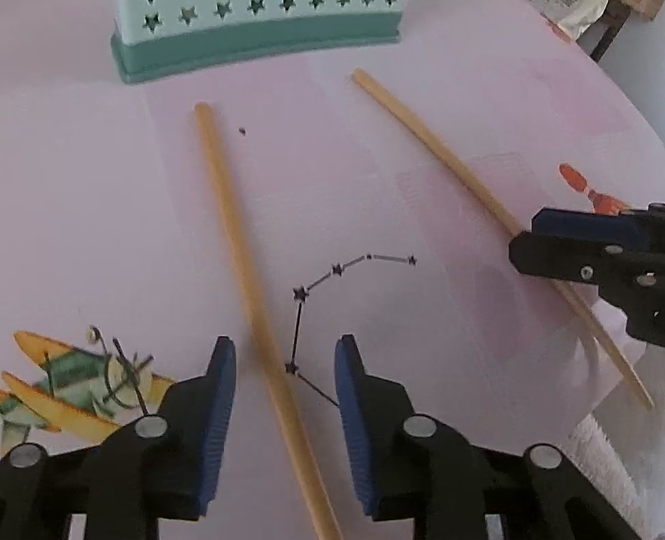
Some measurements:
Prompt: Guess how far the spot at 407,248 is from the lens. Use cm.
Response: Looks like 17.1 cm.

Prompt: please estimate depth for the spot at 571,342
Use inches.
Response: It's about 6.7 in away.

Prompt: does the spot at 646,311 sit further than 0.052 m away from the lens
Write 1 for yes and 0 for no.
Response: 1

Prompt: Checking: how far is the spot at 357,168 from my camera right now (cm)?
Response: That's 18.7 cm.

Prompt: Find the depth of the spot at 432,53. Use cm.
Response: About 26.1 cm.

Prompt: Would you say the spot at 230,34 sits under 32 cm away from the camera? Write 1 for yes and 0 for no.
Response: 1

